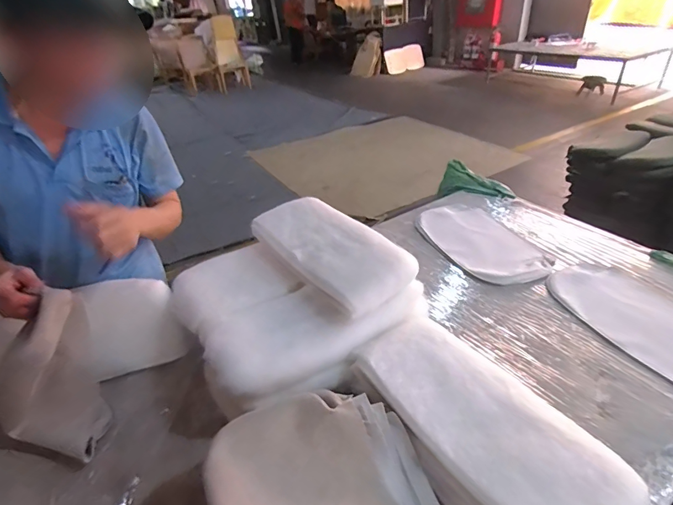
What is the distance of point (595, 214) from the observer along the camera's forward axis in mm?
1957

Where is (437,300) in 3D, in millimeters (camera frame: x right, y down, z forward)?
(271, 128, 1072)

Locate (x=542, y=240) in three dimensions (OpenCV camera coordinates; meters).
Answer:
(0.663, -0.040, 1.282)

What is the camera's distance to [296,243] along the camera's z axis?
99.2 centimetres

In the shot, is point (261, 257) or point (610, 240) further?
point (610, 240)

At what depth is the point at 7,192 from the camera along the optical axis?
2.728ft

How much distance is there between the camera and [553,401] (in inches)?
31.10

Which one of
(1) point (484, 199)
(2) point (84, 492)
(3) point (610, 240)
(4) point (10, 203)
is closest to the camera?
(2) point (84, 492)

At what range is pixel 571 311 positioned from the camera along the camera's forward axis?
100.8 centimetres

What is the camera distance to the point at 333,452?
621 mm

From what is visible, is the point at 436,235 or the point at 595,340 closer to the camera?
the point at 595,340

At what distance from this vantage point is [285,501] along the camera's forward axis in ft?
1.87

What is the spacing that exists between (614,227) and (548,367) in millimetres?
1400

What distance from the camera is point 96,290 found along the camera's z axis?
0.85m

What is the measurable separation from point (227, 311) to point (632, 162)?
1.85 m

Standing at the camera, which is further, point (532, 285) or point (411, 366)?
point (532, 285)

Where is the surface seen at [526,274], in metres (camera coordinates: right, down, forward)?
(0.537, 0.062, 1.130)

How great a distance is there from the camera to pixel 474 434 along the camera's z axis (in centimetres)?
64.2

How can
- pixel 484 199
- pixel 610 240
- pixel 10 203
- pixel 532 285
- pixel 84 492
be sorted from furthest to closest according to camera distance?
pixel 484 199
pixel 610 240
pixel 532 285
pixel 10 203
pixel 84 492

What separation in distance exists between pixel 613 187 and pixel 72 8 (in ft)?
6.97

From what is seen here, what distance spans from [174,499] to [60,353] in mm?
344

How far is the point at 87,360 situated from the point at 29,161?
0.43 m

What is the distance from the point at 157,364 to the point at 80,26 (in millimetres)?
770
